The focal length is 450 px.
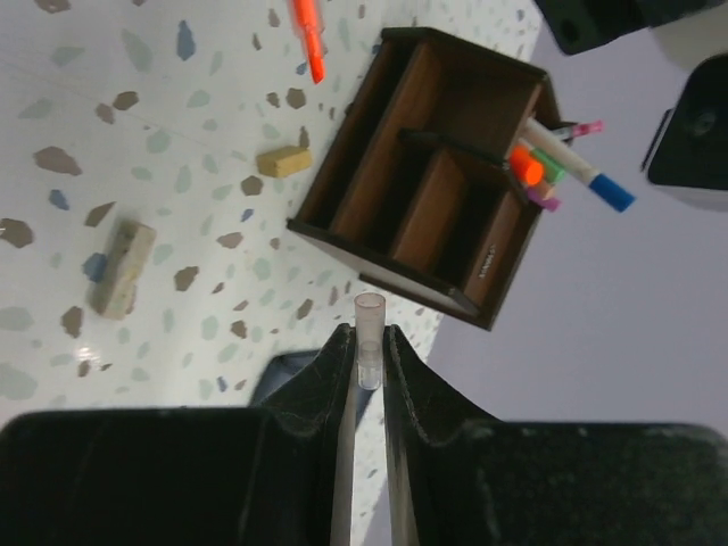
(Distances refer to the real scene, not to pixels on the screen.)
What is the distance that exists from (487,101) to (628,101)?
0.350 meters

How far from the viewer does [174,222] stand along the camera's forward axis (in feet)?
0.906

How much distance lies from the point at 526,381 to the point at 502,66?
1.388 ft

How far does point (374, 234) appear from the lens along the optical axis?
0.354 m

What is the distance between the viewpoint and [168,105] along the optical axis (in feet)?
0.822

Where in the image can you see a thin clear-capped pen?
(367, 324)

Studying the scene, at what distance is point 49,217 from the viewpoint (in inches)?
8.71

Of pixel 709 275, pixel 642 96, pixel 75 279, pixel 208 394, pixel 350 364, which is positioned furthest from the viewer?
pixel 642 96

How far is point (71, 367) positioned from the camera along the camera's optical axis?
253mm

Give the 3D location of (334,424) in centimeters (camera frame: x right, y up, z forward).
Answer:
(-0.6, -2.3, 6.9)

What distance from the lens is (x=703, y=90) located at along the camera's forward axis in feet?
0.440

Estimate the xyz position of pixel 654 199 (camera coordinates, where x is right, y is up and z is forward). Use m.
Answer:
(0.349, 0.099, 0.549)

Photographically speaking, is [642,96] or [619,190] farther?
[642,96]

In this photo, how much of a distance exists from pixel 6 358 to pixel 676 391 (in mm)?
623

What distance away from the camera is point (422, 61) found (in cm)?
34.9

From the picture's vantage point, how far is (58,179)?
0.219 m

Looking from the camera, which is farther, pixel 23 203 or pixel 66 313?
pixel 66 313

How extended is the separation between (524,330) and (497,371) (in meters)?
0.070
